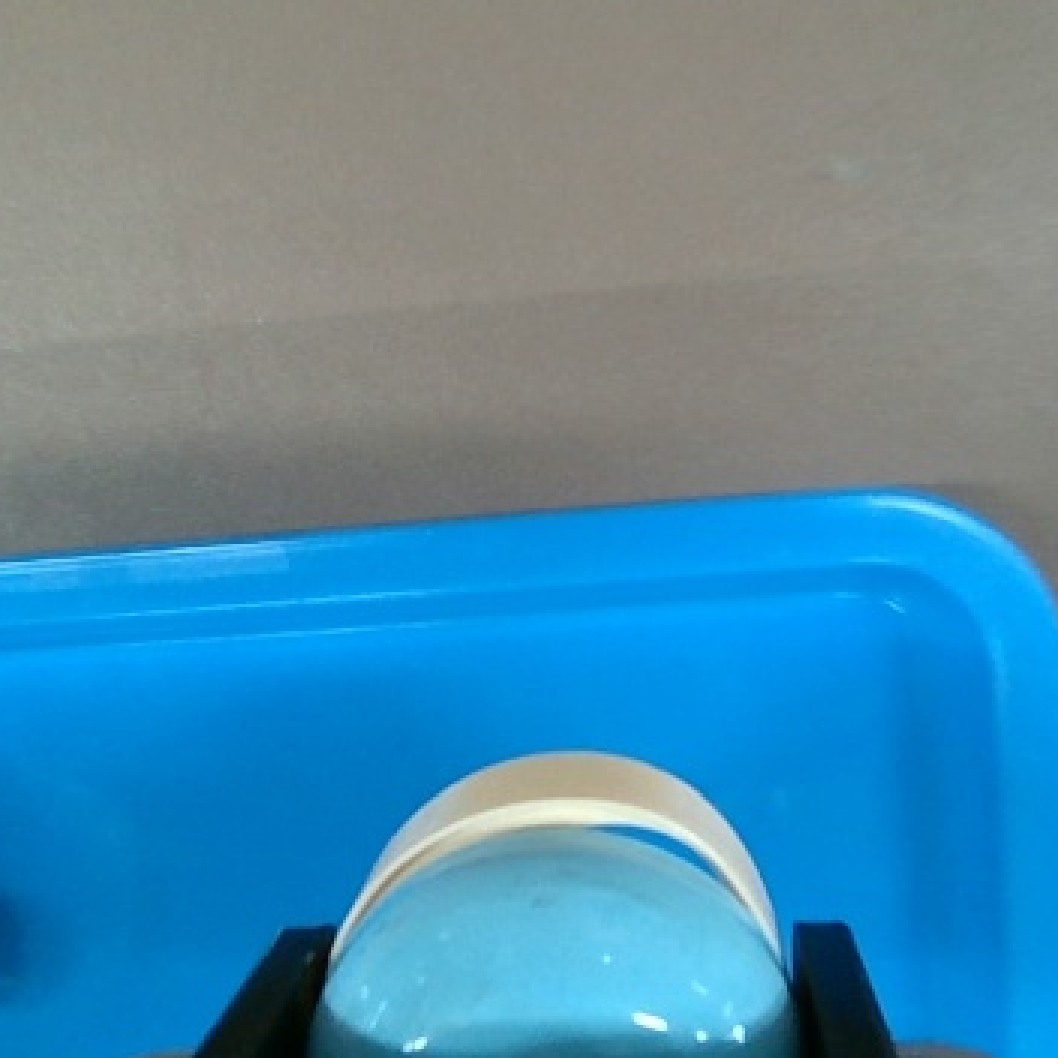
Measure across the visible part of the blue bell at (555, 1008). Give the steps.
Real span ≈ 5.2 cm
Endpoints: (320, 1008), (795, 1008)
Apparent span = 795 - 320 = 475 px
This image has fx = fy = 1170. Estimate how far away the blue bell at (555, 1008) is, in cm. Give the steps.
Distance from the camera = focal length · real span / apparent span = 1170 · 5.2 / 475 = 12.8 cm
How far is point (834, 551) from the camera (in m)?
0.213
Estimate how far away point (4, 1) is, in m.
0.241
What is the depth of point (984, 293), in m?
0.235
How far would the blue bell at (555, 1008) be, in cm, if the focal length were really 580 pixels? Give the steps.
Distance from the camera = focal length · real span / apparent span = 580 · 5.2 / 475 = 6.3 cm
